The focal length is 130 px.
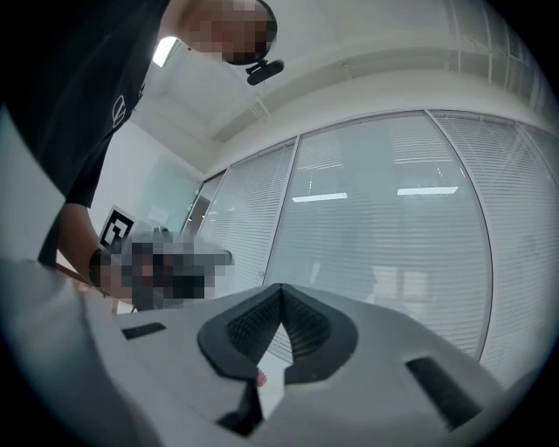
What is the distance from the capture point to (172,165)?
1880mm

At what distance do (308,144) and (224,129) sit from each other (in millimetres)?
2452

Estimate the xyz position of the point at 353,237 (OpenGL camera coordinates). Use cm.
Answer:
(34.4, -7.2, -57.2)

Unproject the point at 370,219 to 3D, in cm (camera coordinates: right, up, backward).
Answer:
(43.2, 1.0, -55.8)

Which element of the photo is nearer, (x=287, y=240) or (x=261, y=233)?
(x=287, y=240)

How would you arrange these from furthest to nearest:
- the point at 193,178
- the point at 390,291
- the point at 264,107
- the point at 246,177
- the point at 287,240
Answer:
the point at 193,178, the point at 264,107, the point at 246,177, the point at 287,240, the point at 390,291

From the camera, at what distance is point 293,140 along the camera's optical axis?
4.006ft

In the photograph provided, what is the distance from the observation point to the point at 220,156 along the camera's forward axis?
7.658 feet

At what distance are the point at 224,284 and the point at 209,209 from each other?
1.055 metres

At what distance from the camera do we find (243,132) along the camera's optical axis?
233.0 centimetres

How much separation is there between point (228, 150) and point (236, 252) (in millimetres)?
2162

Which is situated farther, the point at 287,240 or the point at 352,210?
the point at 287,240

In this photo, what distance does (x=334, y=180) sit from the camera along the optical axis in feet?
2.510

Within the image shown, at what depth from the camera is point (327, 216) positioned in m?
0.691

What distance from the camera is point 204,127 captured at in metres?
2.377

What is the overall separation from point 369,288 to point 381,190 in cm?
48.3

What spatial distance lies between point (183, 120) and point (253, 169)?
239.9cm

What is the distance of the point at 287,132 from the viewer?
1342mm

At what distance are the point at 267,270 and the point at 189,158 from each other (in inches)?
108.69

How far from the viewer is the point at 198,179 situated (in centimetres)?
230.0

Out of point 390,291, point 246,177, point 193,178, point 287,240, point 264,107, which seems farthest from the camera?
point 193,178

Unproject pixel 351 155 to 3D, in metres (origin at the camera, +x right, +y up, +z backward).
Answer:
(0.479, 0.443, -0.770)

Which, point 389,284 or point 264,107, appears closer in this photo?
point 389,284
